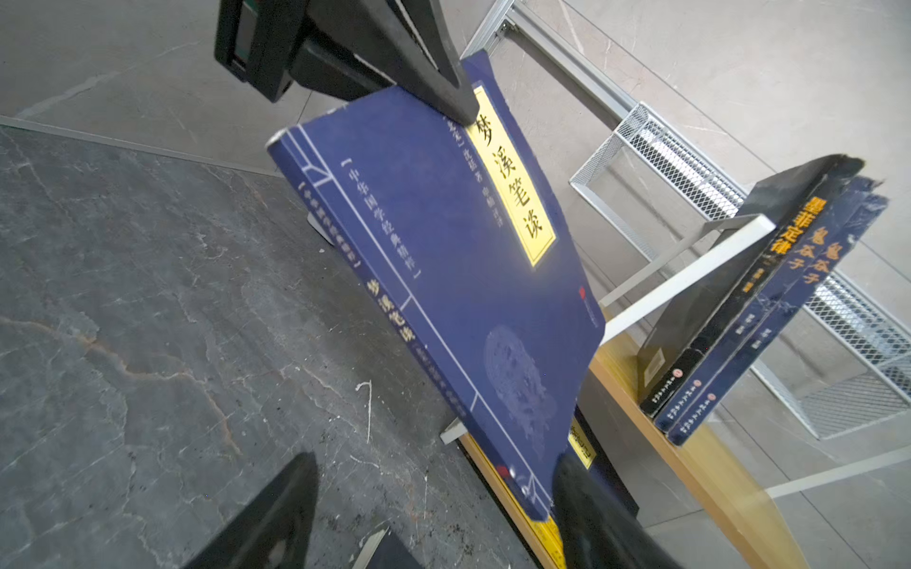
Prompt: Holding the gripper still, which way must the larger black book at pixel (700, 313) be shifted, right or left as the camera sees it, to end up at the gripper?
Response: left

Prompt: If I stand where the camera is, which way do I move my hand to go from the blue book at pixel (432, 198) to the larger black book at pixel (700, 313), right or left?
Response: right

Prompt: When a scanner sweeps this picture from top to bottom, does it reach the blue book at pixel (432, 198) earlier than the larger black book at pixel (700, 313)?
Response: yes

